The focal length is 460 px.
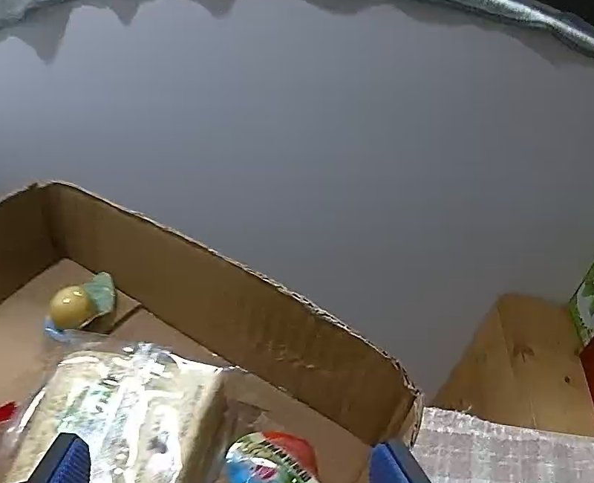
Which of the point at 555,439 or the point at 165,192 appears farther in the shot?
the point at 165,192

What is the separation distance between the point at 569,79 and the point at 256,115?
1.394 feet

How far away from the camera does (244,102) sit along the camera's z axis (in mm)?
577

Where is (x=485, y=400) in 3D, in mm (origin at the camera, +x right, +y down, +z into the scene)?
(314, 241, 669)

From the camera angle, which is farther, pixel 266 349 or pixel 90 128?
pixel 90 128

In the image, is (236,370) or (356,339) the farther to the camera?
(236,370)

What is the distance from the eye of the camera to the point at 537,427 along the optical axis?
52.4 centimetres

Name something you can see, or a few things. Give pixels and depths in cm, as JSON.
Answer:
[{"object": "green egg packet", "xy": [79, 304], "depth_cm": 23.4}, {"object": "open cardboard box", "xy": [284, 315], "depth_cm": 21.1}, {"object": "red egg packet", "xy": [272, 469], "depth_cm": 17.2}]

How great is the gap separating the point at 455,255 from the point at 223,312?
54.1cm

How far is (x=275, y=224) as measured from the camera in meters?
0.686

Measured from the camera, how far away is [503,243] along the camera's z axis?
2.190ft

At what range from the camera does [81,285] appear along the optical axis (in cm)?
26.9

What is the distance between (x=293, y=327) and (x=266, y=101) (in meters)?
0.427

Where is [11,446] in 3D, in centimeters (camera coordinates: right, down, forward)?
(-12.7, 8.9, 16.0)

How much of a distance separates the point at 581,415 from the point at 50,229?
69.2 centimetres

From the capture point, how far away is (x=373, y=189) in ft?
2.089

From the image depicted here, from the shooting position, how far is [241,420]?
0.696ft

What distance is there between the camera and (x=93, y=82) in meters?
0.568
